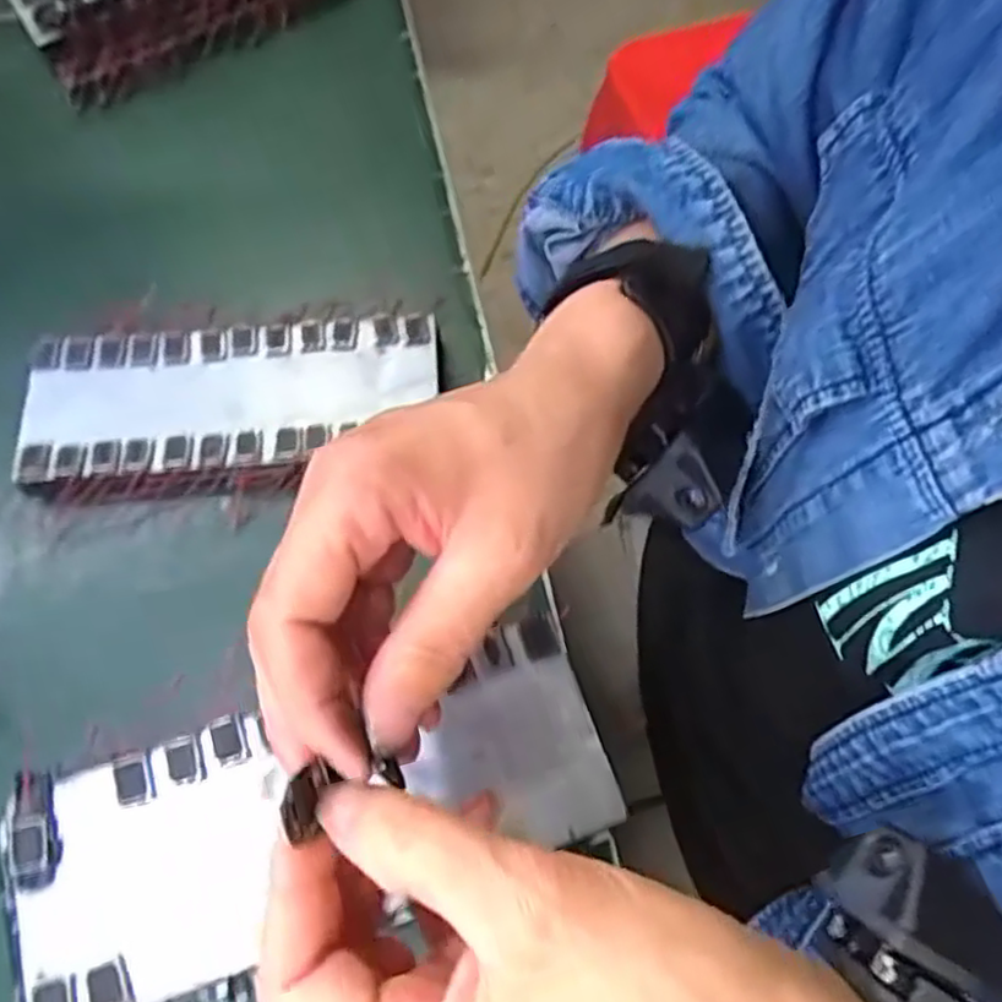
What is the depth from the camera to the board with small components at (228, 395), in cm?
40.7
